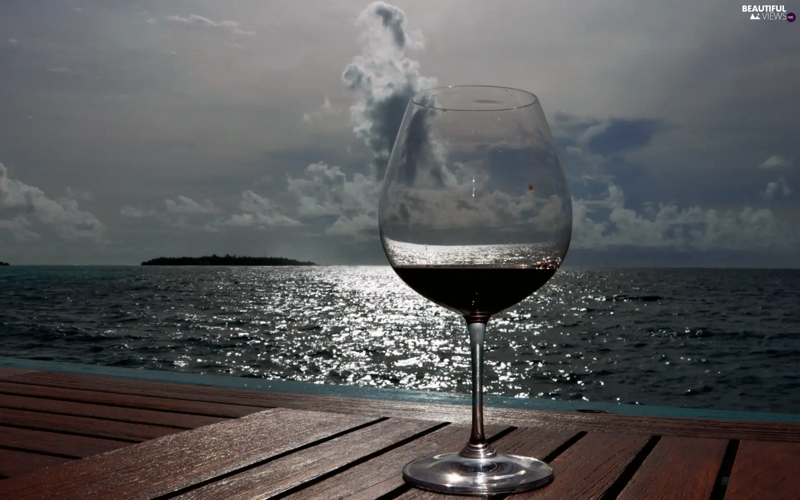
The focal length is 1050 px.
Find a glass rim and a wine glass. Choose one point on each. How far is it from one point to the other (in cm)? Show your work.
Glass rim: pixel (473, 86), depth: about 58.2 cm
Wine glass: pixel (474, 239), depth: about 55.5 cm
Difference in the image plane: about 8.5 cm
Depth difference = 58.2 - 55.5 = 2.7 cm
Distance = sqrt(difference in the image plane^2 + depth difference^2) = sqrt(8.5^2 + 2.7^2) = 8.9 cm
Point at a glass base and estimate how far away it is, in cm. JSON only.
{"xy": [478, 473], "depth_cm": 56.1}
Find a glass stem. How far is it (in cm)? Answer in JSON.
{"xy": [477, 394], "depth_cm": 57.4}
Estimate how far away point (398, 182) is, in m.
0.577
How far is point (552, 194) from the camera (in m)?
0.569
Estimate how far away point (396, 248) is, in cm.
58.2
